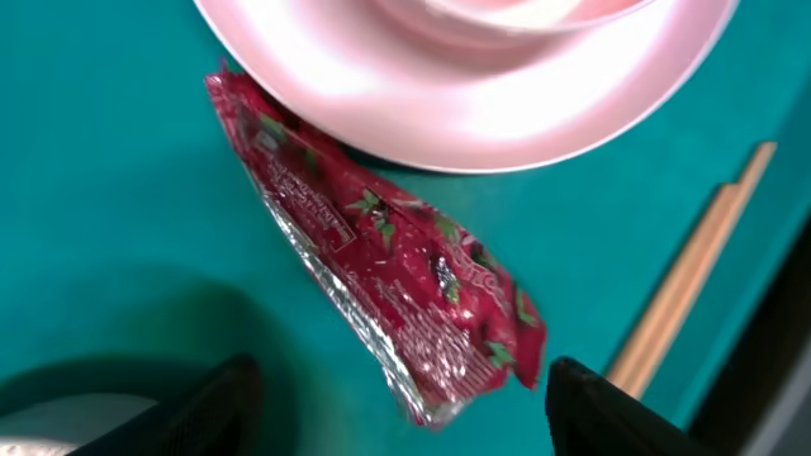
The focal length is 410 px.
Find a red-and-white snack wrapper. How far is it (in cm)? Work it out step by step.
Pixel: (394, 298)
Edge pixels: (311, 274), (419, 199)
Span in the image = √((419 − 311)² + (274 − 199)²) = 131 px
Actual span ≈ 4.1 cm
Distance = focal length × actual span / span in the image = 410 × 4.1 / 131 = 12.8 cm
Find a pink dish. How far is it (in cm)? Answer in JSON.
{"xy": [482, 103], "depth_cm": 13.9}
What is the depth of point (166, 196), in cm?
13.7
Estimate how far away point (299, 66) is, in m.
0.128
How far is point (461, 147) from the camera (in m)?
0.137
